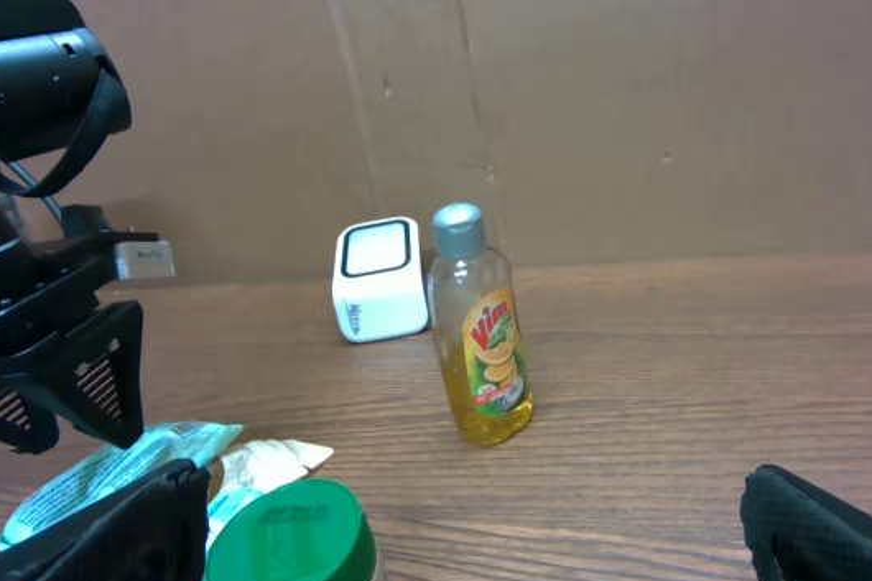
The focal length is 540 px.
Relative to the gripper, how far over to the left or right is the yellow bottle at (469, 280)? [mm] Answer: 13 mm to the left
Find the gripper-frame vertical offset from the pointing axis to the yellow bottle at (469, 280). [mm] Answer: 58 mm down
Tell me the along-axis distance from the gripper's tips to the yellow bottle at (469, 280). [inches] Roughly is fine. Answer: ~9 in
